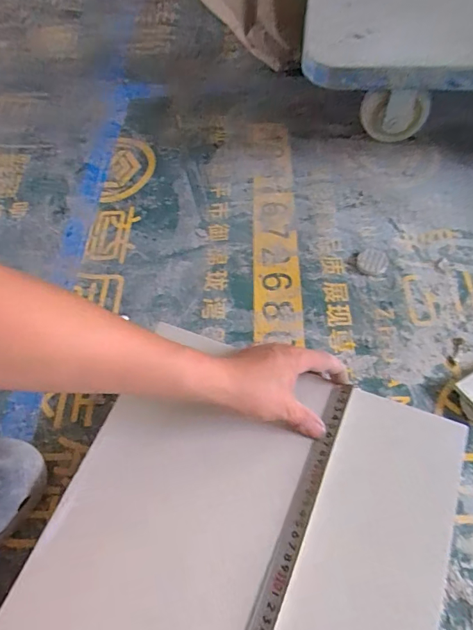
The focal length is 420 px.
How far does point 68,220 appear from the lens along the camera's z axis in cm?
70.0

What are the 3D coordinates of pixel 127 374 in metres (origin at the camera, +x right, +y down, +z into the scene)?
(-0.083, 0.046, 0.324)

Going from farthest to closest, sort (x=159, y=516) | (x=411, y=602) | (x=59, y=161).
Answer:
(x=59, y=161) > (x=159, y=516) > (x=411, y=602)

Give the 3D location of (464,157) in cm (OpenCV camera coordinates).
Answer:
(39.7, -27.3, 73.4)

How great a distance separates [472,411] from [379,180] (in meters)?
0.402

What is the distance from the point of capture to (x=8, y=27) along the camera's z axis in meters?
1.061

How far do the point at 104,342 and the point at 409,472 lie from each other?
30.8cm

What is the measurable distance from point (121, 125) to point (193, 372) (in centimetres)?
67.0

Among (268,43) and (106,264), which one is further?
(268,43)

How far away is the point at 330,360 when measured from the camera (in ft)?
1.450

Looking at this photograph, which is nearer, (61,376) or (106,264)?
(61,376)

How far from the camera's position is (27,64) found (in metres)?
0.973

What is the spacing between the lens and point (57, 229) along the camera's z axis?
69.2 cm

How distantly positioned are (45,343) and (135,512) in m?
0.222

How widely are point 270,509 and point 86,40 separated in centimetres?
114.4

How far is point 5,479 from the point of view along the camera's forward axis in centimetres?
44.3

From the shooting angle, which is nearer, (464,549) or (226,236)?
(464,549)

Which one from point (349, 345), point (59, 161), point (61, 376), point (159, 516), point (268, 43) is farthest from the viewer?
point (268, 43)

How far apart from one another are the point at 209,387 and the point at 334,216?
16.45 inches

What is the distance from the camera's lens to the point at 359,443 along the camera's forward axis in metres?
0.423

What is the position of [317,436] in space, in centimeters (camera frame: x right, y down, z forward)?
(8.3, 12.6, 43.4)

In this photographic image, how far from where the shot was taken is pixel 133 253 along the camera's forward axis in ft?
2.169

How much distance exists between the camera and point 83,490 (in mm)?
424
